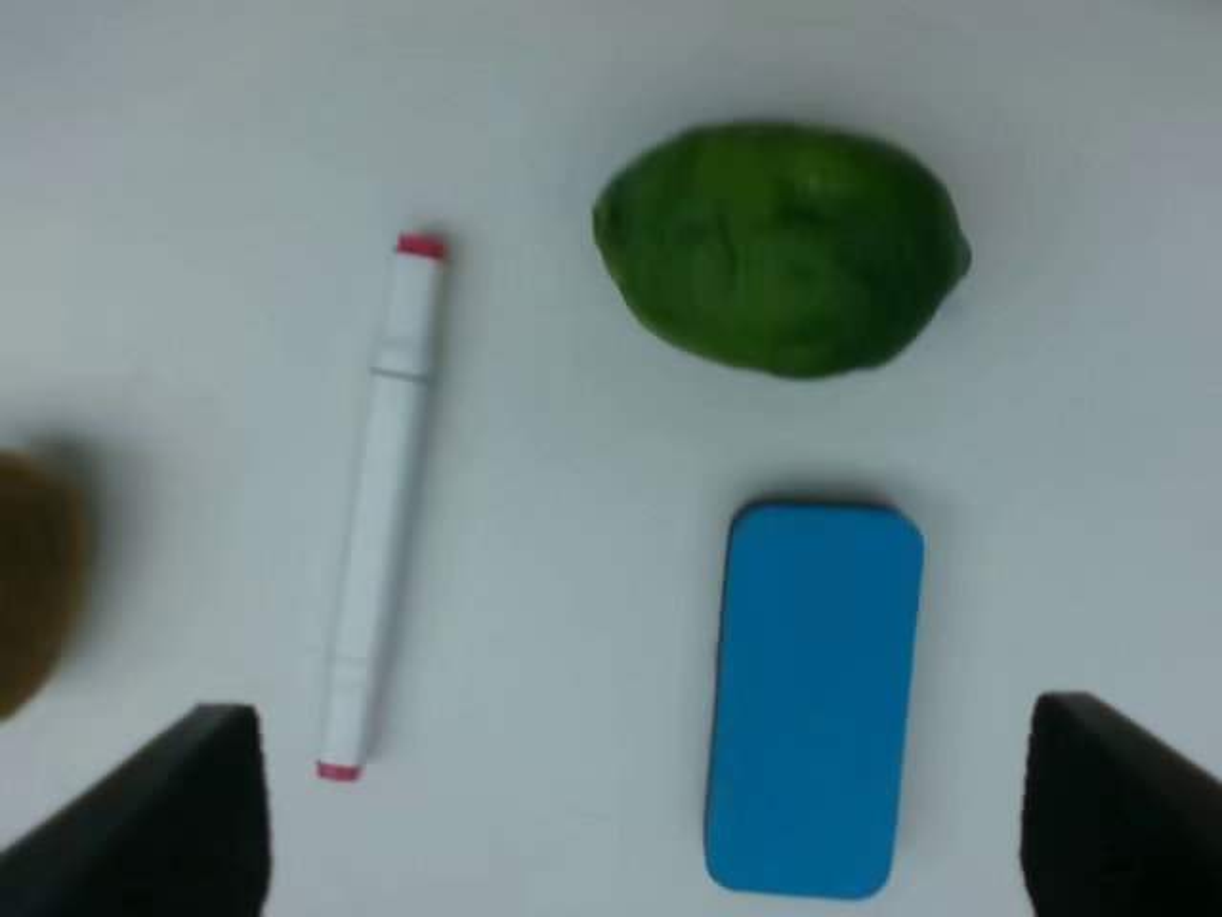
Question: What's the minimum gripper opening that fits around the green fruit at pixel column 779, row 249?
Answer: ~5.5cm

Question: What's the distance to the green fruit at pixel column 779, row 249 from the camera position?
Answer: ~25.0cm

